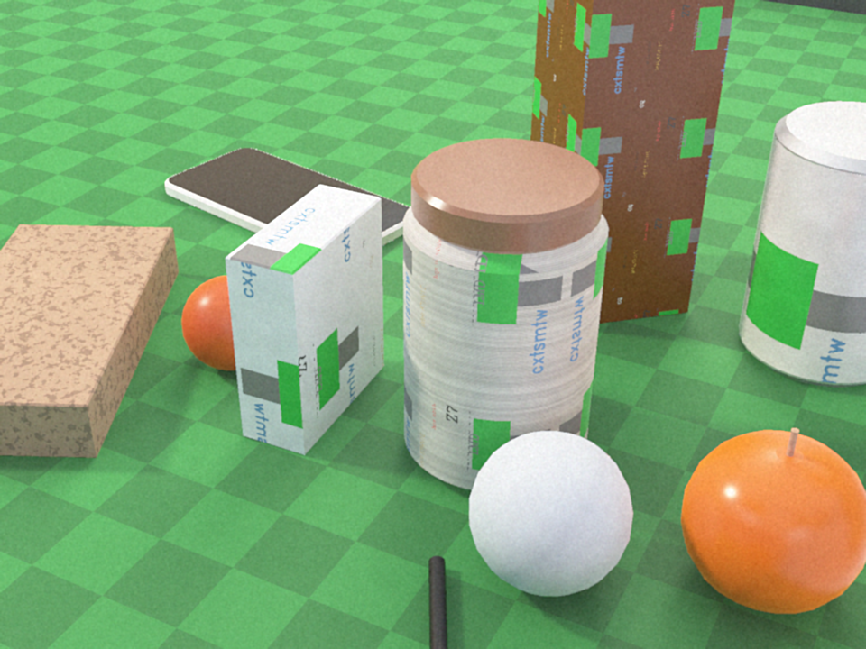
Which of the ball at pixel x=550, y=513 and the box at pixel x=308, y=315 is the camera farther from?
box
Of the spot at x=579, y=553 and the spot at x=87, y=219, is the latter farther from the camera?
Yes.
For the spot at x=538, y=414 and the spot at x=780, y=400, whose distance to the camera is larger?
spot at x=780, y=400
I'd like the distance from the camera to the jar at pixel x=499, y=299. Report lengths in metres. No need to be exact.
0.39
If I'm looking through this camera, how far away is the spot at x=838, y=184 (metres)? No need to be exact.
0.46
